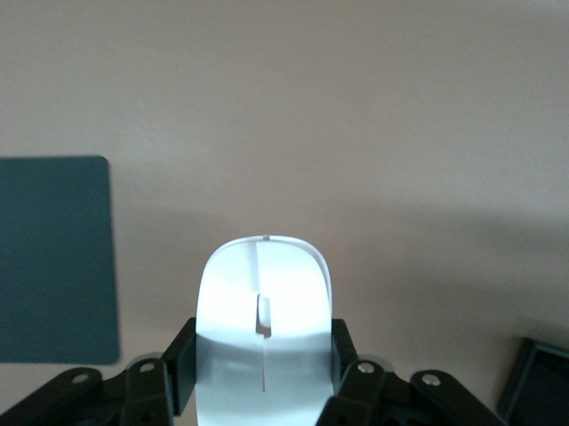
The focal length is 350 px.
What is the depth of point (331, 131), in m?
0.309
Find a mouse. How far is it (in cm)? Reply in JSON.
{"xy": [263, 314], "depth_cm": 13.2}
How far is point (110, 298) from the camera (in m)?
0.335
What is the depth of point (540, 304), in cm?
31.2
